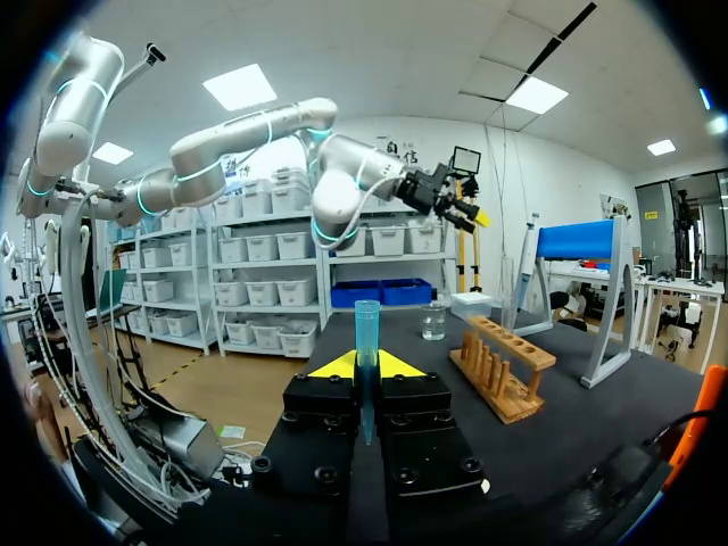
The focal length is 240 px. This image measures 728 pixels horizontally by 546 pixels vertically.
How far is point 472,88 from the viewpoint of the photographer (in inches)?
70.27

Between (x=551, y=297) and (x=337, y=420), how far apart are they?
2120 mm

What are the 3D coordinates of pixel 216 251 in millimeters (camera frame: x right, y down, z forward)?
(-1691, -154, 2283)

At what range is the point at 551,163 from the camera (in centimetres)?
252.1

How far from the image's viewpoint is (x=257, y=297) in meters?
2.059

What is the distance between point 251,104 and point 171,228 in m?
1.645

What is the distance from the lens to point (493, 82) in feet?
5.303

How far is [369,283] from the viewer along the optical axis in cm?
244.8

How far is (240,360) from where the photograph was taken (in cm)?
201.9

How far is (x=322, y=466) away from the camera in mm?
62

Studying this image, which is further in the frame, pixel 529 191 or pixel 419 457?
pixel 529 191

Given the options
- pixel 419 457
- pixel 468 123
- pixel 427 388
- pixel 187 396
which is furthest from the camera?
pixel 468 123

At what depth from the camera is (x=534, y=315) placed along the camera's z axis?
633mm

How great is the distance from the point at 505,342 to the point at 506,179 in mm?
2965

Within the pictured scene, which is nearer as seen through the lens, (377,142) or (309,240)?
(309,240)

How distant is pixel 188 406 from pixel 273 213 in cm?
179.8

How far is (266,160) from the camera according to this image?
2500 mm

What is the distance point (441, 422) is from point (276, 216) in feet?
7.097

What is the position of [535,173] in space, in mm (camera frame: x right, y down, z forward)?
(2274, -1263, 2528)

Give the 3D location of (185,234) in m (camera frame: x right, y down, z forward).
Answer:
(-2.315, -0.391, 2.376)

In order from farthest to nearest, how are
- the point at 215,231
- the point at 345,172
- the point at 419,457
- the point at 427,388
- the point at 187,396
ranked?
the point at 215,231, the point at 187,396, the point at 345,172, the point at 427,388, the point at 419,457

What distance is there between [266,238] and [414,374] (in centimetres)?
219.0

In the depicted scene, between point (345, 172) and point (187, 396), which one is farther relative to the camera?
point (187, 396)
